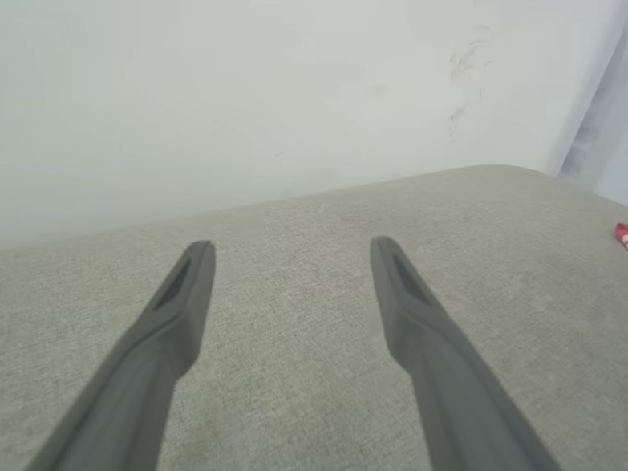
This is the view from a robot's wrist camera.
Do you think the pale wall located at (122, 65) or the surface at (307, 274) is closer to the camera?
surface at (307, 274)
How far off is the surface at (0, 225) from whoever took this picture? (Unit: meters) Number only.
0.419
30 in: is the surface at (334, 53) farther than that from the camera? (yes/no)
no
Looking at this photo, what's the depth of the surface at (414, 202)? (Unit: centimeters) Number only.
40.3
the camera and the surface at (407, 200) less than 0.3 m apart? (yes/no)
no
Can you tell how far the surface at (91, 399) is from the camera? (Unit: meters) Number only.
0.062
